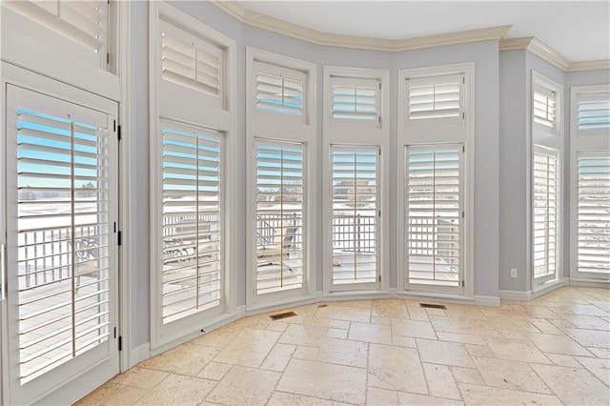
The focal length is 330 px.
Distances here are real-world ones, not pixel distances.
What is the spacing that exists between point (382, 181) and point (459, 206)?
38.1 inches

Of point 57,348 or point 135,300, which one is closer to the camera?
point 57,348

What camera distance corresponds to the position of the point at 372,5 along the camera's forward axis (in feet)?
11.1

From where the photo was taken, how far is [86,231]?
85.5 inches

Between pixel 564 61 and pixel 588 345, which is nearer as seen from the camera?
pixel 588 345

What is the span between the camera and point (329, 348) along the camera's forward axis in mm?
2895

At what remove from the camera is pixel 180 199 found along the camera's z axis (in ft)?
9.66

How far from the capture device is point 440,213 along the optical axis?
4.13 meters

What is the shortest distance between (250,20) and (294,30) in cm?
54

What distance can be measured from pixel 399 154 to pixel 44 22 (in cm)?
356

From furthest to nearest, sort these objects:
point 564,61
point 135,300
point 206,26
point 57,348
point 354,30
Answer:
1. point 564,61
2. point 354,30
3. point 206,26
4. point 135,300
5. point 57,348

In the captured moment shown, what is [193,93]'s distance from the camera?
3.05 metres

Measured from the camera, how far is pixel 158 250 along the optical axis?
2.75m

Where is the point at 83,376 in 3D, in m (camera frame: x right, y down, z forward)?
(-1.44, 1.13, 2.18)

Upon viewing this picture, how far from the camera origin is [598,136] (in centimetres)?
483

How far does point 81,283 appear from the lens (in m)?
2.13

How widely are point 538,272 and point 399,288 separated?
195 cm

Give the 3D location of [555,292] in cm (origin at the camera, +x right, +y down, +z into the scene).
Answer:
(347, 124, 465)

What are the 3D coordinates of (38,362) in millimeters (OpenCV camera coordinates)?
(-1488, 892, 1871)

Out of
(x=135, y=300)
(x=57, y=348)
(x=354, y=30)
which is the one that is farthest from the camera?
(x=354, y=30)

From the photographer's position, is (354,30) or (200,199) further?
(354,30)

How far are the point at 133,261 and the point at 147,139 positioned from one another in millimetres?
958

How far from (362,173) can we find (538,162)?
239 centimetres
